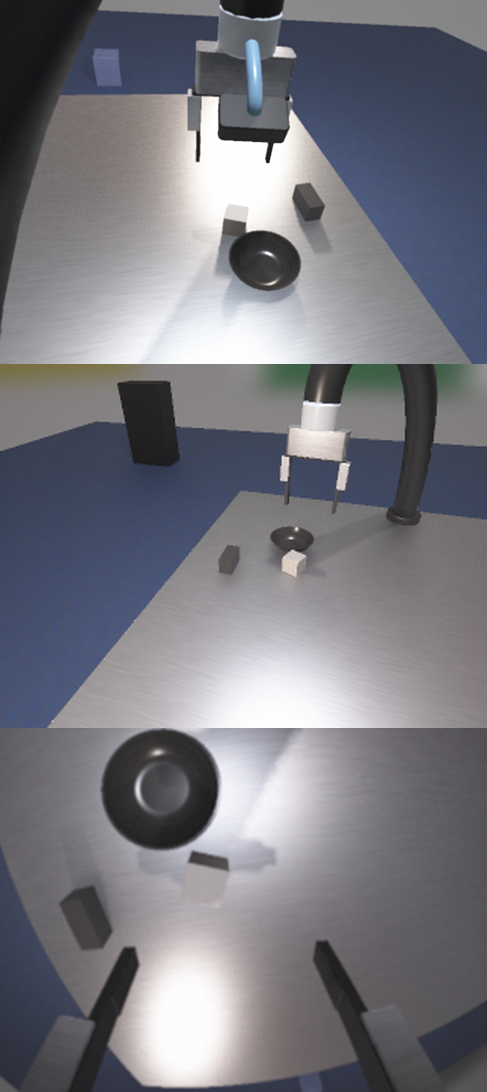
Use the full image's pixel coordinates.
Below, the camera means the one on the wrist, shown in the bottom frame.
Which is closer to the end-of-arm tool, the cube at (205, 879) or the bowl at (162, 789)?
the cube
